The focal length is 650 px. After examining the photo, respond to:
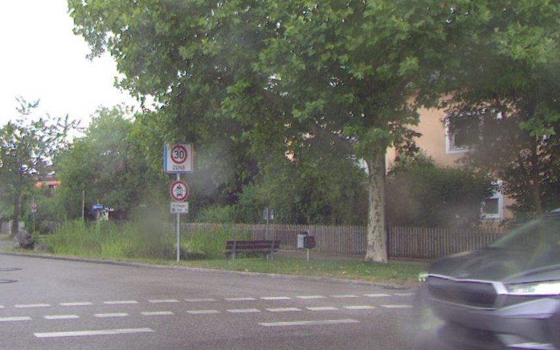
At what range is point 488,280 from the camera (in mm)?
7390

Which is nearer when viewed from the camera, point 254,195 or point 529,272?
point 529,272

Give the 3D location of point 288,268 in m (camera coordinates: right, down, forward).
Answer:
(0.14, 2.13, 15.60)

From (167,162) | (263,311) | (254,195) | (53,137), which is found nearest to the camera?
(263,311)

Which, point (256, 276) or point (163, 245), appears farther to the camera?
point (163, 245)

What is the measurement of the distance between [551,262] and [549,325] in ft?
1.97

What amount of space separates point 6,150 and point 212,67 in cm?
3282

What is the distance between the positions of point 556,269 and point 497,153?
12.6m

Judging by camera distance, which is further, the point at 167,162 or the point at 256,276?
the point at 167,162

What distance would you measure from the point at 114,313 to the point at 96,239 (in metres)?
19.3

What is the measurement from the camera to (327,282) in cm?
1341

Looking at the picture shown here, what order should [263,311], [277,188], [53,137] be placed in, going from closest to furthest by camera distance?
[263,311], [277,188], [53,137]

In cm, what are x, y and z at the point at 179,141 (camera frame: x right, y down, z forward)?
(-297, -94, 1904)

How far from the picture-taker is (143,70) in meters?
15.2

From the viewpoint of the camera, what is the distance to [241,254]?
18977mm

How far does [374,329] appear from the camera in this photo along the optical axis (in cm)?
851

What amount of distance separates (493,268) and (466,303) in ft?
1.52

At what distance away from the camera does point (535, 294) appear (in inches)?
275

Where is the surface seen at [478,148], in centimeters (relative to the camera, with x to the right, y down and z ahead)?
(529, -67, 1941)

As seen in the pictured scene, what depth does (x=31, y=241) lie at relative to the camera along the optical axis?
988 inches

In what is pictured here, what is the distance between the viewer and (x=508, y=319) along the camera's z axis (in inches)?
282

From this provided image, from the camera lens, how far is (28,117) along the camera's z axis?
4102cm

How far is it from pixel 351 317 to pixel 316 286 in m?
3.47
